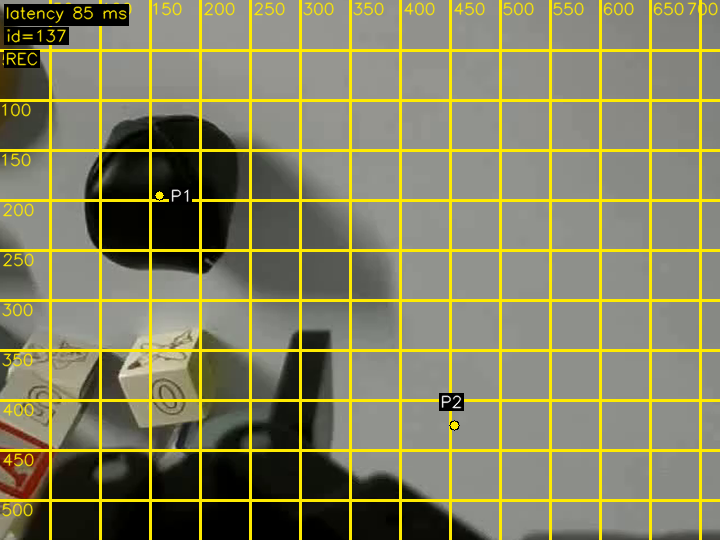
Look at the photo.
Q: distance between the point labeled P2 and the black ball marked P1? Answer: About 19.0 cm
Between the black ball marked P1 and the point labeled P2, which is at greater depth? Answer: The point labeled P2
